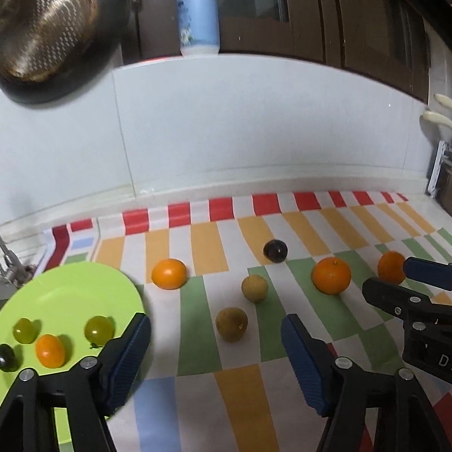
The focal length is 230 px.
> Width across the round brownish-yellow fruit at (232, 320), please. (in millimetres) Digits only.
26
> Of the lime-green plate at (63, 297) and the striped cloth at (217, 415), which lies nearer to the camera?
striped cloth
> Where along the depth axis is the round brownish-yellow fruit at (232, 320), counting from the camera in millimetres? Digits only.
186
